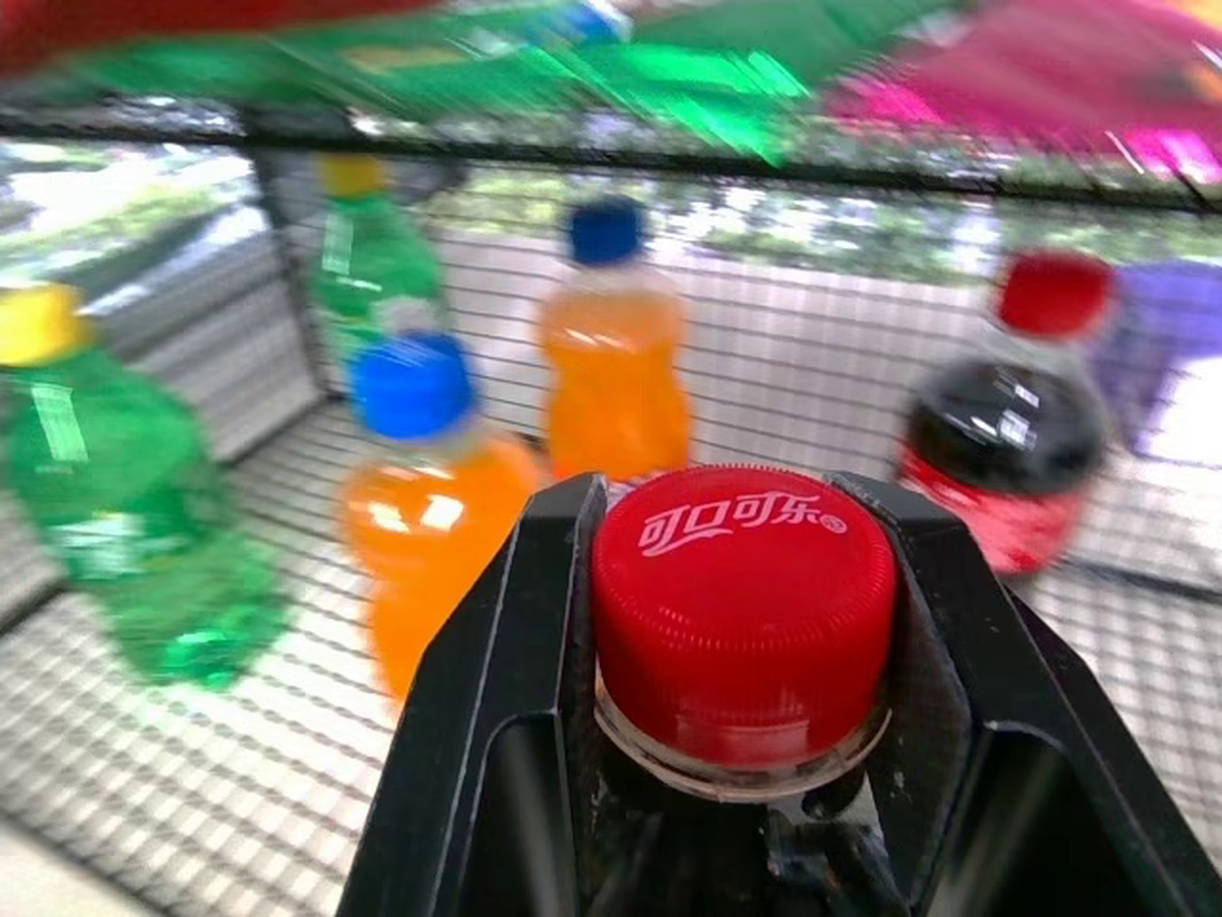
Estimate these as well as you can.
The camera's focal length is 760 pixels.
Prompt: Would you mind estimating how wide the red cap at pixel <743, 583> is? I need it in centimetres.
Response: 3 centimetres

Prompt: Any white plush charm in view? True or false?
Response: False

